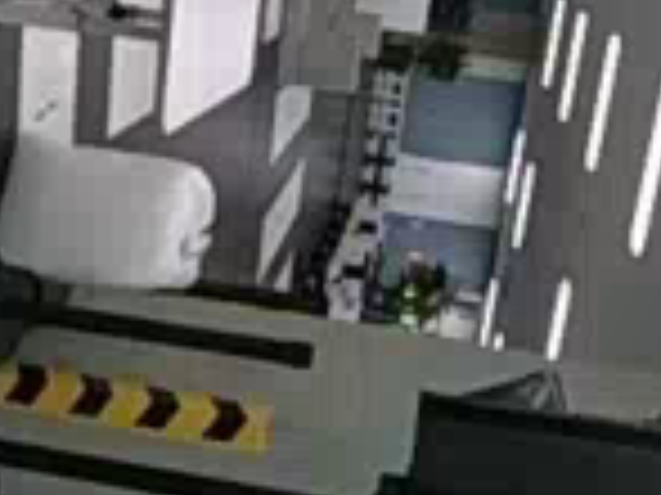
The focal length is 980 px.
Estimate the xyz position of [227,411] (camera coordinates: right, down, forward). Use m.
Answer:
(-0.283, 0.445, 2.715)

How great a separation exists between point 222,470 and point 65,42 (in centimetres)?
132.7

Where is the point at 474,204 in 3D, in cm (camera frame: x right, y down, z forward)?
(192.1, -59.0, 1307.0)

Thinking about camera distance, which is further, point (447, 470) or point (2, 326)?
point (2, 326)

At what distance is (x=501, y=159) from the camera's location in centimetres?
1291.0

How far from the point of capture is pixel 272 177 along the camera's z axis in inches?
286.95

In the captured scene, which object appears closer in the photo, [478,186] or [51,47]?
[51,47]

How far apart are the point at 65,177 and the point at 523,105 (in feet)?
35.508

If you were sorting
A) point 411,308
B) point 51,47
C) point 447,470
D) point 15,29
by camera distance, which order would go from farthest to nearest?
1. point 411,308
2. point 51,47
3. point 15,29
4. point 447,470

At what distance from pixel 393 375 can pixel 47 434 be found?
1.011 metres

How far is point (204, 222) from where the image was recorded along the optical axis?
2.719m

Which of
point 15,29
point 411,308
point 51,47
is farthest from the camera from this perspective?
point 411,308

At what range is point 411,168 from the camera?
42.962ft

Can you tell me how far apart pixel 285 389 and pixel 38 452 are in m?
1.027

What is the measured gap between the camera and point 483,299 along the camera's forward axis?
13297 millimetres

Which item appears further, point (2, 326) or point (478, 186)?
point (478, 186)

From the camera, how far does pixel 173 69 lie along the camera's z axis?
1.330 metres

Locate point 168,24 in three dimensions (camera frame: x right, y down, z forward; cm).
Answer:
(-21.7, -30.0, 128.9)

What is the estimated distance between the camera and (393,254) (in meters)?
13.318

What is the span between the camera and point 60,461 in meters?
1.885

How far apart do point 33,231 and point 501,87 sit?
35.494 feet

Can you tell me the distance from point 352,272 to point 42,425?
8.842m

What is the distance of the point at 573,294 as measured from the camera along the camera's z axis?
8.602 metres
